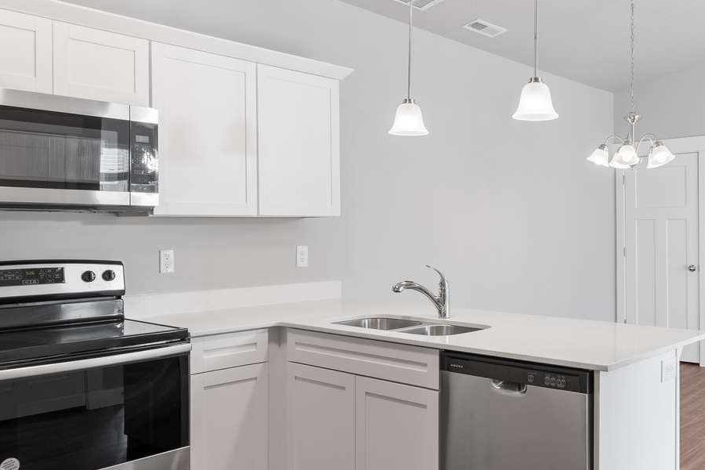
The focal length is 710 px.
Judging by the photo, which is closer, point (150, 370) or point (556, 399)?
point (556, 399)

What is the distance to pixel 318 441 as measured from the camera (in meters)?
3.08

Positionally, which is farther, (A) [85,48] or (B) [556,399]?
(A) [85,48]

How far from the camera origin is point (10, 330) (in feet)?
9.61

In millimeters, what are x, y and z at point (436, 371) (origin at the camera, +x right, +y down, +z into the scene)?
(318, 497, 2549)

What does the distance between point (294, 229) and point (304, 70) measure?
88 cm

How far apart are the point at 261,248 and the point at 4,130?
1419 mm

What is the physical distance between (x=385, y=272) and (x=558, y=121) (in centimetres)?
250

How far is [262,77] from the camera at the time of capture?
3.50m

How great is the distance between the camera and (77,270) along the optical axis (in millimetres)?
3141

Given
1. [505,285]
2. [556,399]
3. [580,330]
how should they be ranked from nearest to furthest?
[556,399], [580,330], [505,285]

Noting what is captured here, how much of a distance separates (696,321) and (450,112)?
3.16 metres

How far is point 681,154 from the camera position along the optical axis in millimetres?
6097

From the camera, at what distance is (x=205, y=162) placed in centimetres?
332

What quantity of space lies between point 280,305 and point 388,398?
123 centimetres

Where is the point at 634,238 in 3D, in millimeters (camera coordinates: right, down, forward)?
(2741, 35, 6480)

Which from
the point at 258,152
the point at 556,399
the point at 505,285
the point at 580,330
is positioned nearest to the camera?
the point at 556,399

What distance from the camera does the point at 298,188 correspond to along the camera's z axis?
3.64 metres

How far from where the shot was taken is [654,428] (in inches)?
92.0

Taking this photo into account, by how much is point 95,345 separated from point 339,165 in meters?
1.72

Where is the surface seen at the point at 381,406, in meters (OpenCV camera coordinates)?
(0.13, 0.67, 2.78)

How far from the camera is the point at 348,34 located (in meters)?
4.29

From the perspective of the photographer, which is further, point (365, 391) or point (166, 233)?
point (166, 233)
